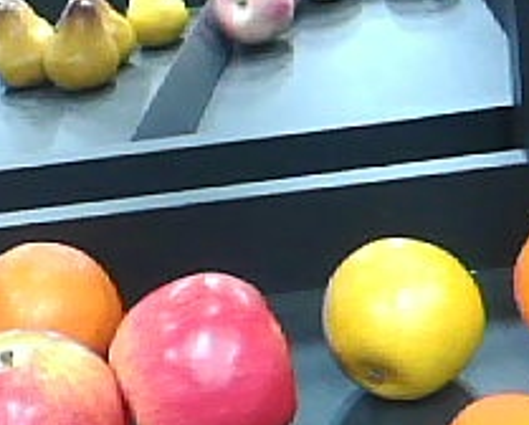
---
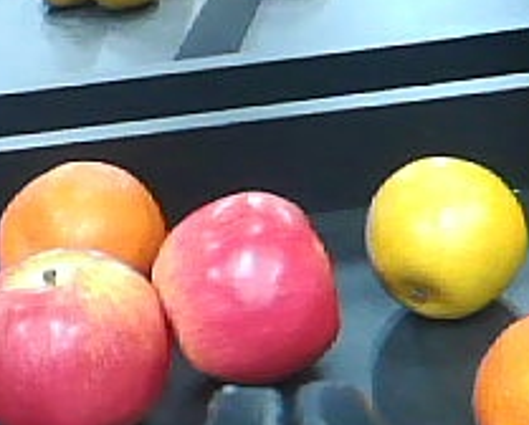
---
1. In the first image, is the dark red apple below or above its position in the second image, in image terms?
below
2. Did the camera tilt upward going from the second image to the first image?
yes
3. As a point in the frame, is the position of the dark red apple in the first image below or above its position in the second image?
below
